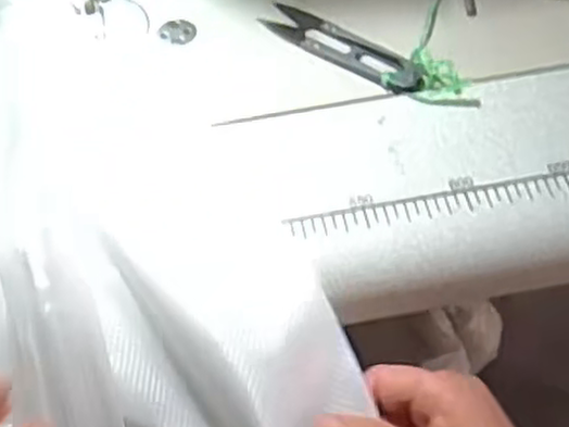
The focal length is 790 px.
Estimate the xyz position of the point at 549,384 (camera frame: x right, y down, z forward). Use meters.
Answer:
(0.255, 0.164, 0.752)

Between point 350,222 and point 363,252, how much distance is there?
0.65 inches

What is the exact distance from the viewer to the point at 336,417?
1.087 ft

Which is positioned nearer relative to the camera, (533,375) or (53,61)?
(53,61)

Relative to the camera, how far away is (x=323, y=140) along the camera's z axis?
0.401 m

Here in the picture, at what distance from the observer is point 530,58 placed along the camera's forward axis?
0.427m

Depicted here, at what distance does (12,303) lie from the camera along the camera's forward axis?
0.333 meters

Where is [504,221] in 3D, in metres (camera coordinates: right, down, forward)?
(0.103, 0.004, 0.369)

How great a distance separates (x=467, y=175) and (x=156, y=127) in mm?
158

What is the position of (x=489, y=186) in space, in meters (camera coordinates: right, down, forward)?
(0.098, -0.013, 0.377)

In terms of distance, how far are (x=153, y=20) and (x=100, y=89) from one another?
6.2 centimetres

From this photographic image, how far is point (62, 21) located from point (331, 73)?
0.495ft

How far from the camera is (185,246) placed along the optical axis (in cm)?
36.0

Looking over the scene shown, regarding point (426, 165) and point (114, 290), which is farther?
point (426, 165)

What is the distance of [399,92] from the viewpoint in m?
0.410

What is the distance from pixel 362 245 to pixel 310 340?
53 mm

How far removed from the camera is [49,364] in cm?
32.1

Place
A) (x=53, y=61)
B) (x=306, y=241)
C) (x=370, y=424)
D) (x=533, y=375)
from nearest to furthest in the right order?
(x=370, y=424)
(x=306, y=241)
(x=53, y=61)
(x=533, y=375)

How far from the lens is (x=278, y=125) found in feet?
1.341

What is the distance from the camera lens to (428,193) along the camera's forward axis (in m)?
0.377

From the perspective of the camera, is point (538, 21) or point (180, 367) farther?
point (538, 21)

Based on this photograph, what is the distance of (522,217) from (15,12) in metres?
0.285

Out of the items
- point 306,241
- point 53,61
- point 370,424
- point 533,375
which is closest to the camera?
point 370,424
